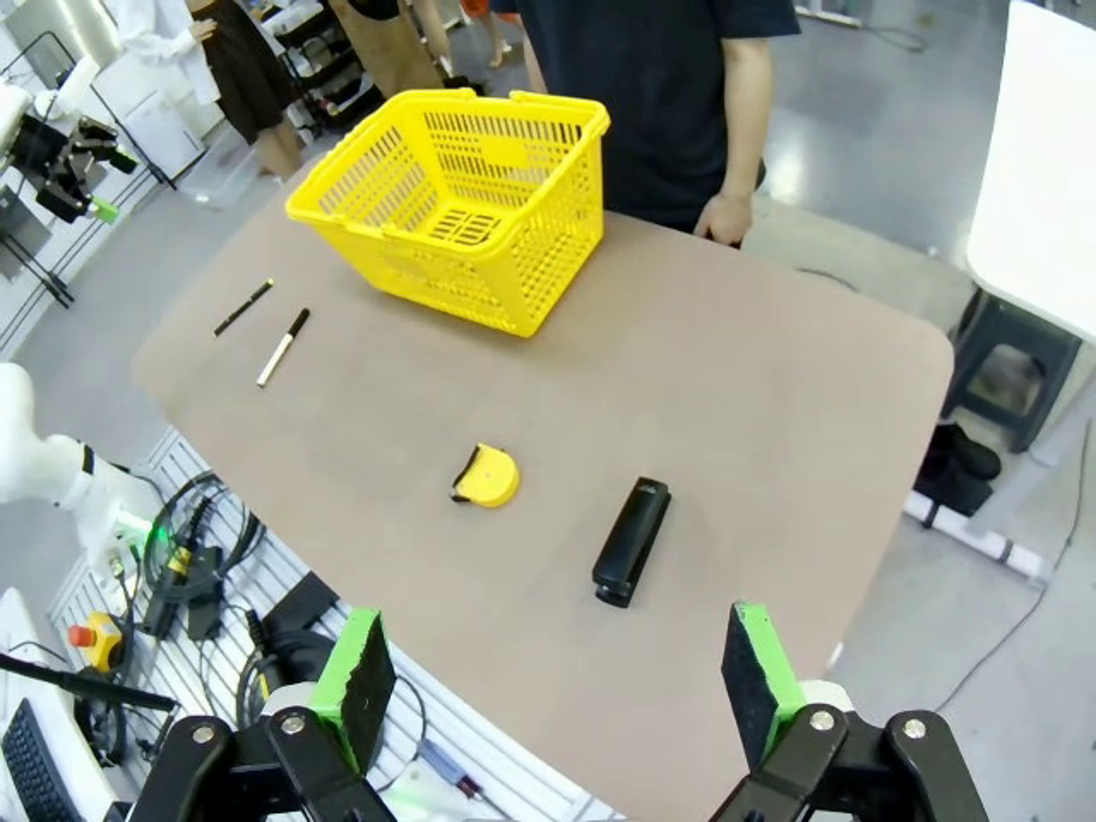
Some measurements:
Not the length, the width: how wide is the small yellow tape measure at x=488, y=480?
5.9 centimetres
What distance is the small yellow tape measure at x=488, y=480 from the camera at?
62.3 centimetres
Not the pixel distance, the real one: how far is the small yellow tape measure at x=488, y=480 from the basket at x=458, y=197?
48.5 centimetres
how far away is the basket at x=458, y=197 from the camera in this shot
88.9 centimetres
